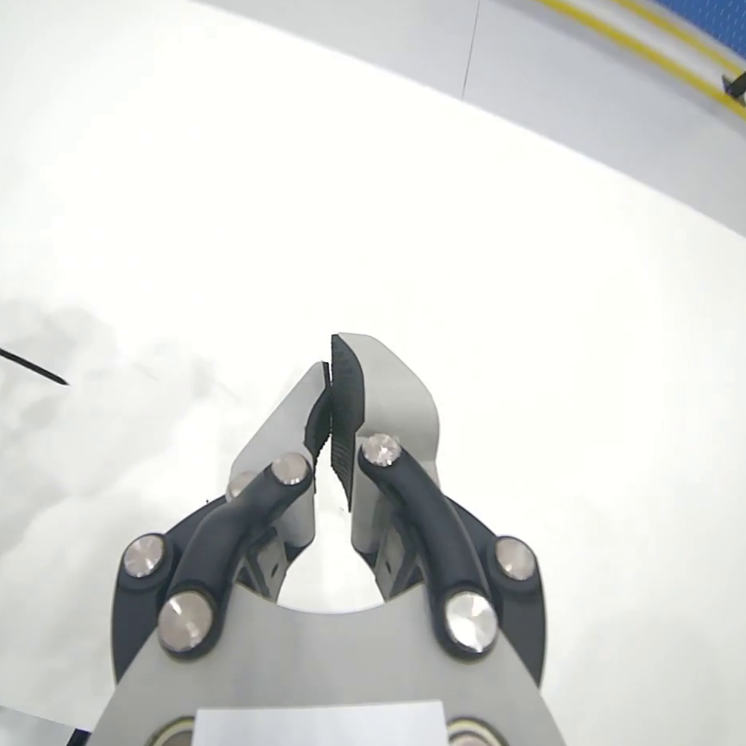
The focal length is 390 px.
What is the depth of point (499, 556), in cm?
6.7
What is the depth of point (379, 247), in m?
0.34
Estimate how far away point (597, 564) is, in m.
0.31
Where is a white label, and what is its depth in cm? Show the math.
Pixel: (373, 731)
Edge pixels: (193, 731), (446, 731)
Span in the image = 446 - 193 = 253 px
Physical span ≈ 3.3 cm
Depth = focal length × physical span / span in the image = 390 × 3.3 / 253 = 5.1 cm
